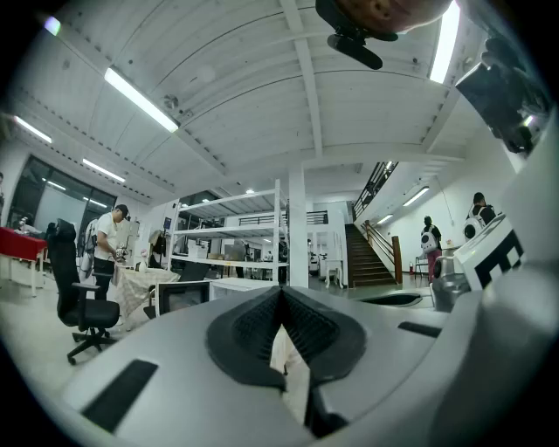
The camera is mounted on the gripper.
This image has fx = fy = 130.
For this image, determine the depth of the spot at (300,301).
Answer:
around 0.08 m
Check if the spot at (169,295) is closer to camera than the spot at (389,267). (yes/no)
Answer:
yes
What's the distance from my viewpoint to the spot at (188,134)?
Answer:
around 1.59 m
